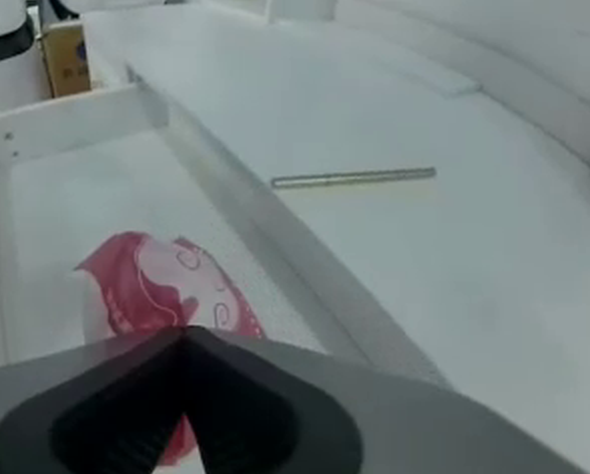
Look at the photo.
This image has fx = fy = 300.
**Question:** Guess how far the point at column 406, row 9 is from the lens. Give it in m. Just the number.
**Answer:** 0.586

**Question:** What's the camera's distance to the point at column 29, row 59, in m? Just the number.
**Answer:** 0.715

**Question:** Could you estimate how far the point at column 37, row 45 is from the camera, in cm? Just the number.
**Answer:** 72.7

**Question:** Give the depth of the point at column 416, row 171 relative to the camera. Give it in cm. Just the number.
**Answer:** 27.4

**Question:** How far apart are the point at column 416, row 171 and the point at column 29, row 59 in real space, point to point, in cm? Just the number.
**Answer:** 132.0

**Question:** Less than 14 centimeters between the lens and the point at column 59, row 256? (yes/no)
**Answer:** No

